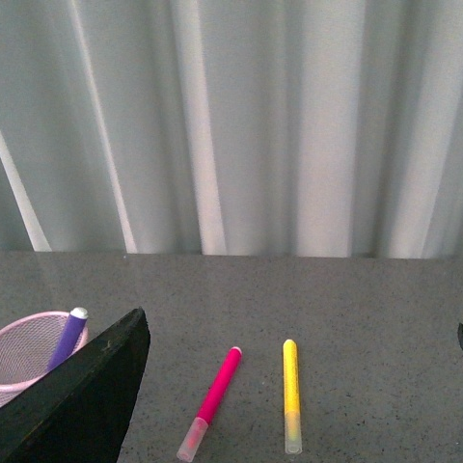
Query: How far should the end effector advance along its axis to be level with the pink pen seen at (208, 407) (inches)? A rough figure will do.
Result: Approx. 7 inches.
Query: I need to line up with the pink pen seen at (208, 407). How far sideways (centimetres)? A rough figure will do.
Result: It's 7 centimetres to the left.
